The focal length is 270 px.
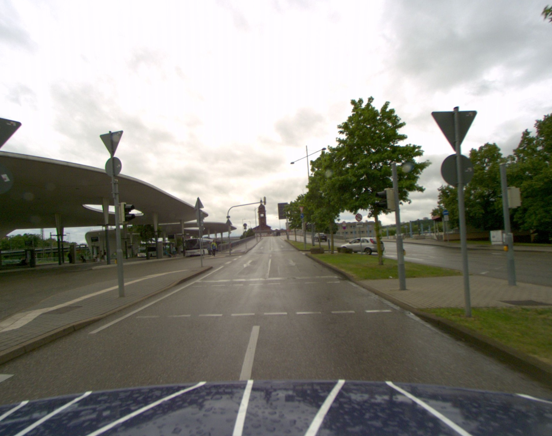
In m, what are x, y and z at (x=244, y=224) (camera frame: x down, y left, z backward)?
(1.04, 5.02, -40.36)

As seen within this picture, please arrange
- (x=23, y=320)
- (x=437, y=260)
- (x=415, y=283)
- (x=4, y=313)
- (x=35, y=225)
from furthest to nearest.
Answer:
(x=35, y=225), (x=437, y=260), (x=415, y=283), (x=4, y=313), (x=23, y=320)

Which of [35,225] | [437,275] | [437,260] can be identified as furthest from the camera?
[35,225]

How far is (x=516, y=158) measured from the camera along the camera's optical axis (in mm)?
32831

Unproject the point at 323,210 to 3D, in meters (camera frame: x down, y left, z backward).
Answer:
(-0.46, -3.43, -20.85)

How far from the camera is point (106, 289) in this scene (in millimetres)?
9200

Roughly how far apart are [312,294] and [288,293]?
0.77 m

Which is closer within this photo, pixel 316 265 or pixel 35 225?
pixel 316 265

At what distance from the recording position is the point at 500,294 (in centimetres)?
757

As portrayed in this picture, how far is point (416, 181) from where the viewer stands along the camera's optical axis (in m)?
13.2

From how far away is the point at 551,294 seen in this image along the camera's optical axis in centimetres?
761

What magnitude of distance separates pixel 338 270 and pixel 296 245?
82.4 ft

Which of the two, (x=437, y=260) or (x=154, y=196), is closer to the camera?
(x=437, y=260)

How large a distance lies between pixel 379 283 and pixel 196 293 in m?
6.37

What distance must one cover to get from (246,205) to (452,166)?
2486 centimetres

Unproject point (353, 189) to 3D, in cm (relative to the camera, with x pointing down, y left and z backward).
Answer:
(-129, -353, -1331)

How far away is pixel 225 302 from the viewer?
24.1 ft

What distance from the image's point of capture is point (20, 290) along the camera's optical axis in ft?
34.4

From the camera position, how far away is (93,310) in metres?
6.48

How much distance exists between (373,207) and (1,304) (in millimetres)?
15250

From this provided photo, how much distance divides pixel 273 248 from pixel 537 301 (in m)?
29.7

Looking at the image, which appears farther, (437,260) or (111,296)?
(437,260)

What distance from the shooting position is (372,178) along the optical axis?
44.9 ft
